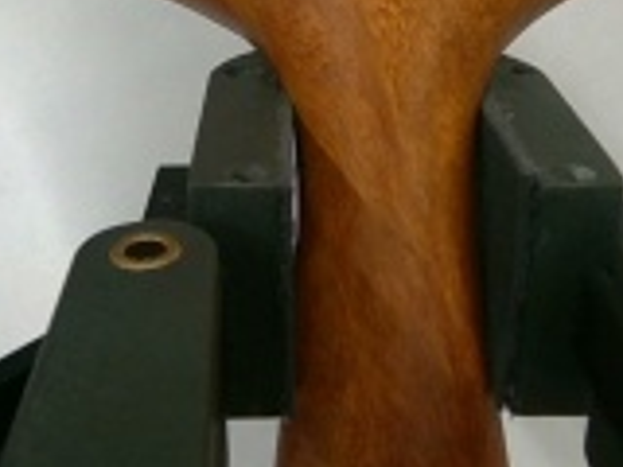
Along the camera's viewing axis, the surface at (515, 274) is 8 centimeters out.
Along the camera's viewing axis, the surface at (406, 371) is 9 centimeters out.
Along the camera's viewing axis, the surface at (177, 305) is 7 centimeters out.
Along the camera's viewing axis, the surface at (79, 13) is 20 centimeters out.
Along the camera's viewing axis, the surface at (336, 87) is 9 centimeters out.
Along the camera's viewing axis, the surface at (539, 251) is 8 centimeters out.
